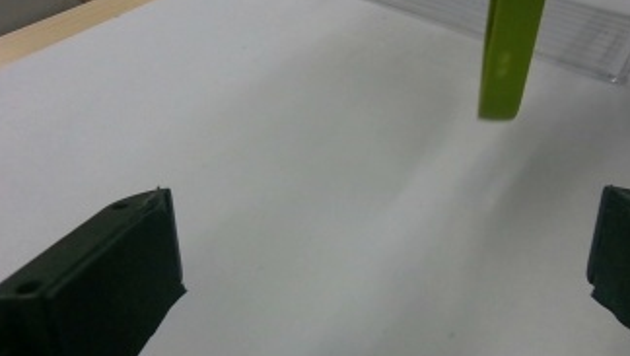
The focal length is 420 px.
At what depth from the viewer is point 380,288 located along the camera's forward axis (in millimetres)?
188

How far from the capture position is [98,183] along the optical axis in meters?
0.240

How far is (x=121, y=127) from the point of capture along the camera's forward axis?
26.9cm

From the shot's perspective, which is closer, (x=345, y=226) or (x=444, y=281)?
(x=444, y=281)

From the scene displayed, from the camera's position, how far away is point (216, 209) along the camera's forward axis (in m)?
0.224

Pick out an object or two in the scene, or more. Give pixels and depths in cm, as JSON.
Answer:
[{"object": "case", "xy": [518, 26], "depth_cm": 13.2}]

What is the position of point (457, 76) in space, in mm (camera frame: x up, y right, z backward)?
(70, 99, -284)

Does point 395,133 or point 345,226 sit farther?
point 395,133

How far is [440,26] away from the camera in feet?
1.071

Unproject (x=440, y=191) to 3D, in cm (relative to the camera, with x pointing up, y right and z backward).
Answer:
(-0.7, 6.7, -22.1)

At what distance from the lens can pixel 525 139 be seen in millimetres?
240

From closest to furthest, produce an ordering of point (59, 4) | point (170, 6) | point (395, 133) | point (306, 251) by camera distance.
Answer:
1. point (306, 251)
2. point (395, 133)
3. point (170, 6)
4. point (59, 4)

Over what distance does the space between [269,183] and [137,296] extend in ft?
0.513

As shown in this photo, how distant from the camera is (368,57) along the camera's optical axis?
0.999 feet

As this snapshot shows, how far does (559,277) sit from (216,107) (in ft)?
0.712

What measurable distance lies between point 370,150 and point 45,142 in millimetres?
194

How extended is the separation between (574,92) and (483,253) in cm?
14.8

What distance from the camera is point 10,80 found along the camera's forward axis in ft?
1.001
